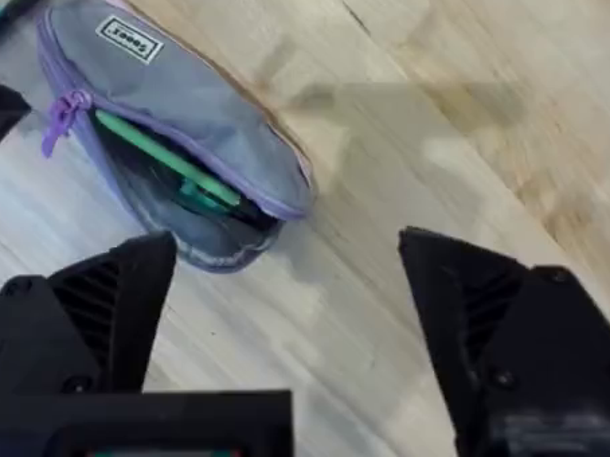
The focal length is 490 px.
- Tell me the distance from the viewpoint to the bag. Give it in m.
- approximately 0.309 meters
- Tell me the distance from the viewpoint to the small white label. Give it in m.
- approximately 0.321 meters
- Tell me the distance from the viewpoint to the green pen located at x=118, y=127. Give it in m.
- approximately 0.304 meters
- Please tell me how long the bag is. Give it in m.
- approximately 0.200 meters
